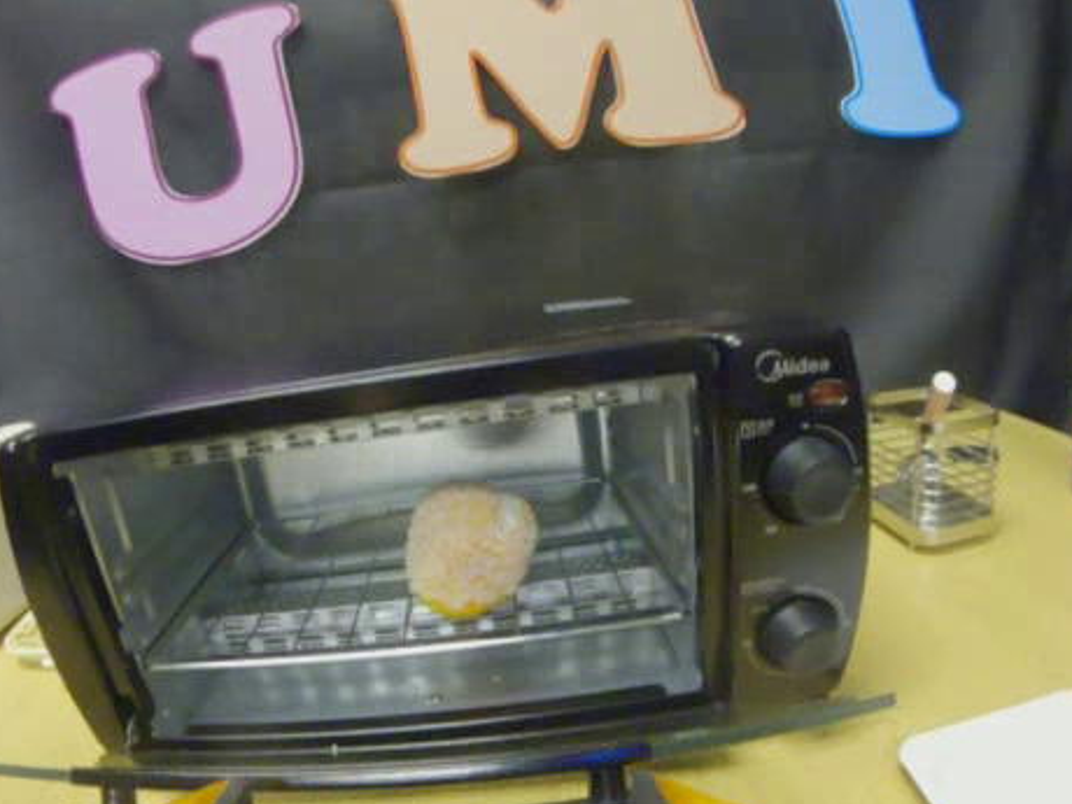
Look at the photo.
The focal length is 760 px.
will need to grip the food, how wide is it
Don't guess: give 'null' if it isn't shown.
2.2 inches
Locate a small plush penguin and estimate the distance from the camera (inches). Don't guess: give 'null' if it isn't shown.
null
